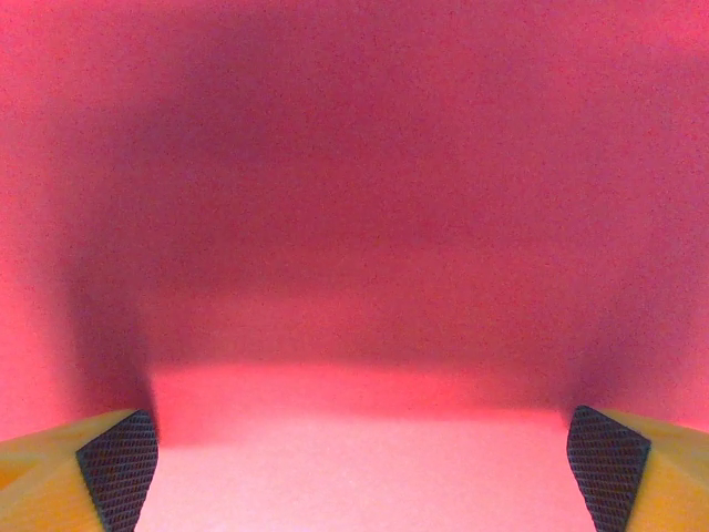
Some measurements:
Estimate how far from the lens the spot at (280, 480) is.
Approx. 101mm.

Find the depth of the spot at (515, 58).
Approx. 77mm.

Estimate depth: the spot at (183, 293).
Approx. 87mm.

Could you tell me how far apart the spot at (672, 120) and the spot at (183, 293) really are?
Approx. 100mm.

